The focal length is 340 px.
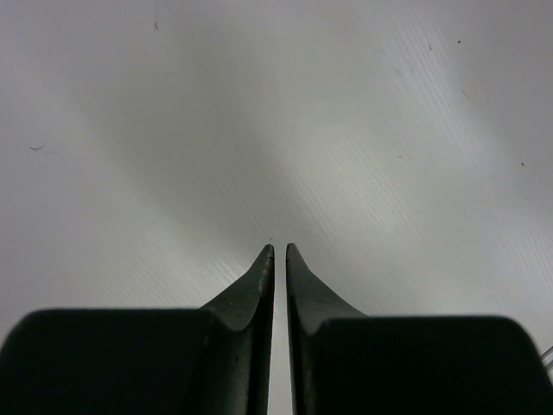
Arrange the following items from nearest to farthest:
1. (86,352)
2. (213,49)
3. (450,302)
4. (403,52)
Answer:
1. (86,352)
2. (213,49)
3. (403,52)
4. (450,302)

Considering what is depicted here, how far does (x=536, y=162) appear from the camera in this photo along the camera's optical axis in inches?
13.23

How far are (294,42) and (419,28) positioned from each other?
0.371 feet

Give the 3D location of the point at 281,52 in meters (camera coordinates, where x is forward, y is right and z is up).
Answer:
(0.275, 0.000, 0.128)

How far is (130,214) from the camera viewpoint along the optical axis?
275mm

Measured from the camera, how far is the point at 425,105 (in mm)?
305

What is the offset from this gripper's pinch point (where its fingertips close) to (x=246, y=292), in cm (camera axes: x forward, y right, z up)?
(-5.7, -0.8, -0.4)

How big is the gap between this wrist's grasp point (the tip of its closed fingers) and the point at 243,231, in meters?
0.15

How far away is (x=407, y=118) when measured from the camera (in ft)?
0.99

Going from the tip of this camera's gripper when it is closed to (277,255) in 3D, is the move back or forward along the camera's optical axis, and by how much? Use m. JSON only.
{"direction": "forward", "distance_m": 0.153}

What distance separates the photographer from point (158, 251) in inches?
11.16

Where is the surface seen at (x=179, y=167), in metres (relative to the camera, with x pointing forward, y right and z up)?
(0.276, -0.083, 0.034)

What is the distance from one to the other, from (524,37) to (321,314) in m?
0.37

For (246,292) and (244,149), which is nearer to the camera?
(246,292)

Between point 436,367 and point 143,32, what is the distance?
29.4 centimetres

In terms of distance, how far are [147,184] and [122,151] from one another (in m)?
0.03

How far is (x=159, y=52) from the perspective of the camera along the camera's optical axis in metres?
0.26

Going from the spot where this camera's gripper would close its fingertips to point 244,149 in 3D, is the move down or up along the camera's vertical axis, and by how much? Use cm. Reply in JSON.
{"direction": "up", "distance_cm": 6.8}

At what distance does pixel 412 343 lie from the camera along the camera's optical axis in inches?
1.28

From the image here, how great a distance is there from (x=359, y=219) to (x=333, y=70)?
0.432ft

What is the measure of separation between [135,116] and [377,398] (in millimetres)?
279

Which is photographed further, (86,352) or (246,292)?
(246,292)

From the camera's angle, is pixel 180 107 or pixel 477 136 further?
pixel 477 136

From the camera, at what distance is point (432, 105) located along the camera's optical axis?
0.31m

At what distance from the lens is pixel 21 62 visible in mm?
244

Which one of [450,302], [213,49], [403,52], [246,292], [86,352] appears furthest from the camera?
[450,302]

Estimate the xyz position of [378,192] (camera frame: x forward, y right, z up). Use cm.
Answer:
(31.0, 8.9, 1.5)
